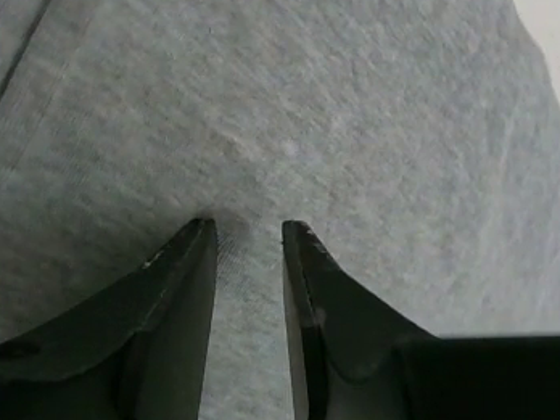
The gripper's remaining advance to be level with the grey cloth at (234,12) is 4.1 centimetres.
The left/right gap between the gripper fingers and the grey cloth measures 0.2 centimetres left.
